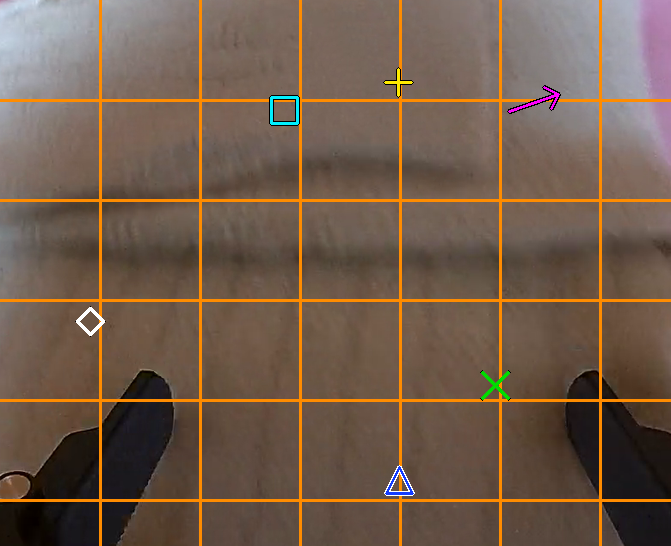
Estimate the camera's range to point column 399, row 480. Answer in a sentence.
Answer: Measured from the camera, point column 399, row 480 is 4.3 inches away.
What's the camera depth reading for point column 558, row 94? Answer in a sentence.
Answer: In this image, the depth of point column 558, row 94 is roughly 6.0 inches.
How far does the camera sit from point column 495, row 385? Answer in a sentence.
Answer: Point column 495, row 385 appears at a camera distance of 4.6 inches.
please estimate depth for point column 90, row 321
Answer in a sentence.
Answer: The distance from the camera to point column 90, row 321 comes out to 5.4 inches.
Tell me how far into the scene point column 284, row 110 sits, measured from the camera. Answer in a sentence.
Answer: The distance from the camera to point column 284, row 110 comes out to 5.9 inches.
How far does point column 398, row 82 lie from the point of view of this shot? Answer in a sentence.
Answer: The distance between the lens and point column 398, row 82 is 6.1 inches.
